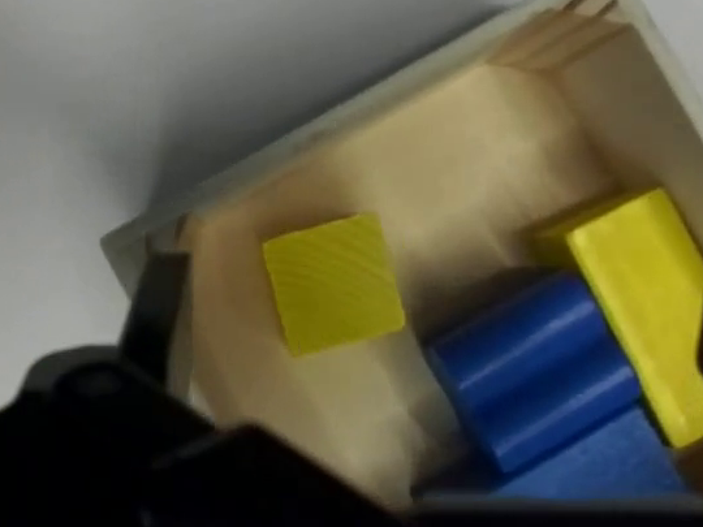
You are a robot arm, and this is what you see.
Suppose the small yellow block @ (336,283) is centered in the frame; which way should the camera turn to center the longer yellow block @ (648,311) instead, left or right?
right
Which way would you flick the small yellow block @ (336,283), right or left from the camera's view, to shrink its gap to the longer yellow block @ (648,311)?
right
